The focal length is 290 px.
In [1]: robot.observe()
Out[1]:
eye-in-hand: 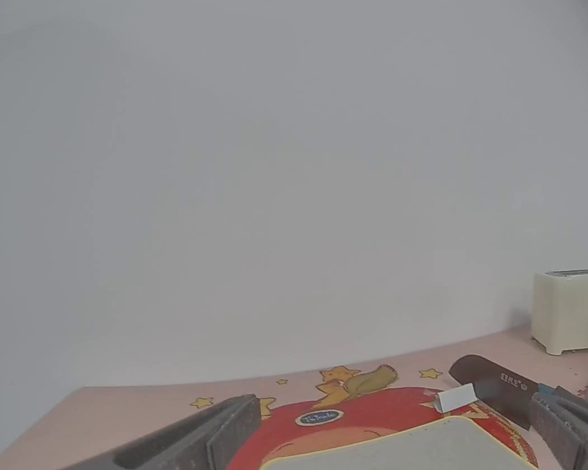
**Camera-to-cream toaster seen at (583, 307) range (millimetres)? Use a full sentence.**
The cream toaster seen at (583, 307) sits 360 mm from the camera.

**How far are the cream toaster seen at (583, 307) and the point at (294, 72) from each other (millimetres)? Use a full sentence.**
Taking depth into account, the cream toaster seen at (583, 307) and the point at (294, 72) are 755 mm apart.

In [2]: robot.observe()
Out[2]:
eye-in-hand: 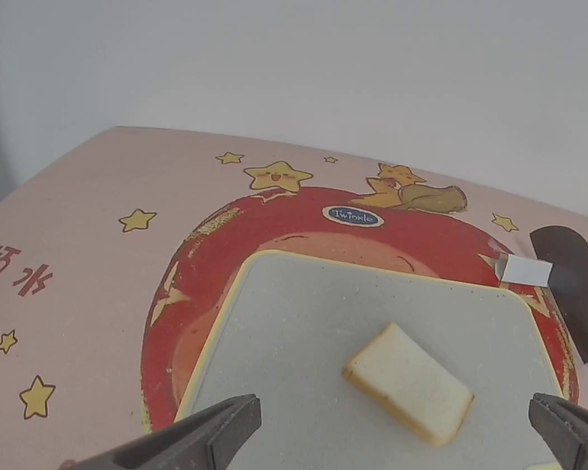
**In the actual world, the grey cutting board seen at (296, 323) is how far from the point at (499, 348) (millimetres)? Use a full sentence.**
The estimated distance from the point at (499, 348) to the grey cutting board seen at (296, 323) is 159 mm.

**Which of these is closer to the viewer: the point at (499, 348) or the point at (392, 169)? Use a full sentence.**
In this photo, of the point at (499, 348) and the point at (392, 169), the one closer to the camera is the point at (499, 348).

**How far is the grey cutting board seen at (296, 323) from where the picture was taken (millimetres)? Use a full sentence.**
By my estimate, the grey cutting board seen at (296, 323) is 204 mm from the camera.

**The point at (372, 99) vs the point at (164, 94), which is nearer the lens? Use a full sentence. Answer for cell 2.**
Of the point at (372, 99) and the point at (164, 94), nearest the camera position is the point at (372, 99).

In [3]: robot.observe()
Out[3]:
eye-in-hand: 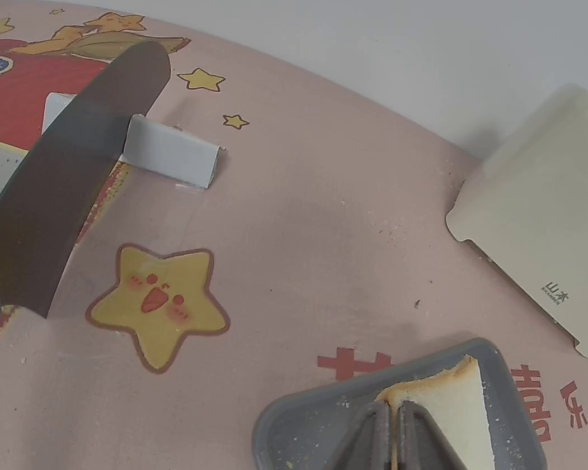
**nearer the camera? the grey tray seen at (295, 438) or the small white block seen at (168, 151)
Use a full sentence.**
In the depth comparison of the grey tray seen at (295, 438) and the small white block seen at (168, 151), the closer one is the grey tray.

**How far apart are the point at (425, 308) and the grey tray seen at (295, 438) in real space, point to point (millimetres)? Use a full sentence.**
distance from the point at (425, 308) to the grey tray seen at (295, 438) is roughly 115 mm

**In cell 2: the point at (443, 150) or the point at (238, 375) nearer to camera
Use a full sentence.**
Of the point at (443, 150) and the point at (238, 375), the lower depth value goes to the point at (238, 375).

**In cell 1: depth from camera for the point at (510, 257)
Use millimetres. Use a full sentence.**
The point at (510, 257) lies at roughly 597 mm from the camera.

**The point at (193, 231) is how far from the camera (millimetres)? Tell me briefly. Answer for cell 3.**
The scene depth at the point at (193, 231) is 162 mm.

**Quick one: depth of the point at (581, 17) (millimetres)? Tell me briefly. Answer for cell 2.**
The point at (581, 17) is at a depth of 228 mm.

